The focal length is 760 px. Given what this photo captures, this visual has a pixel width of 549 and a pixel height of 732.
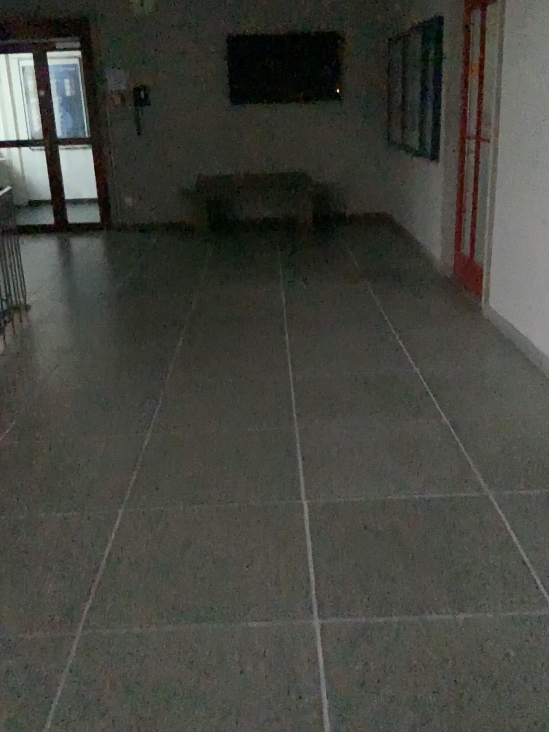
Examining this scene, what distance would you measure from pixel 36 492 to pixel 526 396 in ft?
7.52

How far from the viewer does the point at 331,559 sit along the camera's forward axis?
2.50 metres

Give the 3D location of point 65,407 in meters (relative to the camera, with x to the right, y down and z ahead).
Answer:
(-1.06, 0.21, 3.83)

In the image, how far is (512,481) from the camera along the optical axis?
2.92 m

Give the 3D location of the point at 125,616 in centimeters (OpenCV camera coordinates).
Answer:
(-44, 74, 228)

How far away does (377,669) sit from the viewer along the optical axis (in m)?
2.02

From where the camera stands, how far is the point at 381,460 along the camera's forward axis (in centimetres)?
313

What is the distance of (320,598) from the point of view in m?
2.31

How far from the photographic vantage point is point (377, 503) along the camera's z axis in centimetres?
282

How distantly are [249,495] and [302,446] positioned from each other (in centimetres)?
46

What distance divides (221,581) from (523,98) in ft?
10.5

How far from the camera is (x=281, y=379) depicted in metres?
4.06

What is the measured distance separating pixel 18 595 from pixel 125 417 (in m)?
1.36

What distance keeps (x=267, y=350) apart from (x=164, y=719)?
2789mm

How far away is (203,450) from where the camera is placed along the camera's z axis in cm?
330

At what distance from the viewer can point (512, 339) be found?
175 inches

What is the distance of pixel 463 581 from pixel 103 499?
1369mm

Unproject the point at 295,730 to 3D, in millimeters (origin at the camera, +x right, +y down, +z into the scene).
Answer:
(51, 872, 1849)
